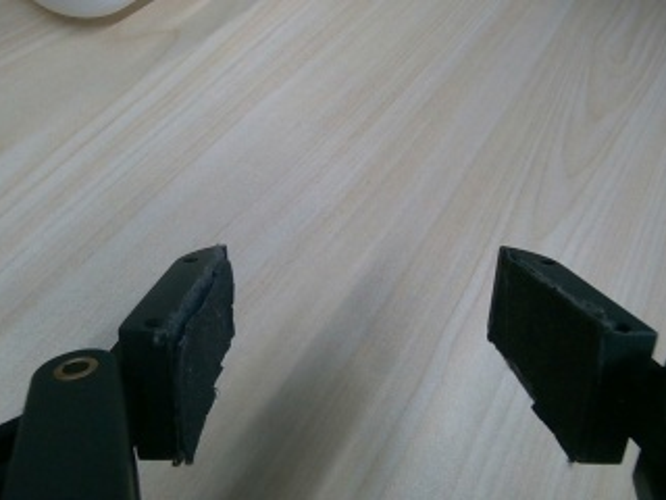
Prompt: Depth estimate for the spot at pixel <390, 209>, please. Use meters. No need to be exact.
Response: Somewhere near 0.17 m.

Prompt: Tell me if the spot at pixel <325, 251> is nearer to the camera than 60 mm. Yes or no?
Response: no

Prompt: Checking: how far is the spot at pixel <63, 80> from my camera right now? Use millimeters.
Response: About 165 mm.

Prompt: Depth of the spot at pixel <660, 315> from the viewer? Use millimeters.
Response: About 176 mm.

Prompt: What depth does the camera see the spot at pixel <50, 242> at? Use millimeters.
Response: It's 139 mm away.

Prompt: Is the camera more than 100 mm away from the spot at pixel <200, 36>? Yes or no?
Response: yes

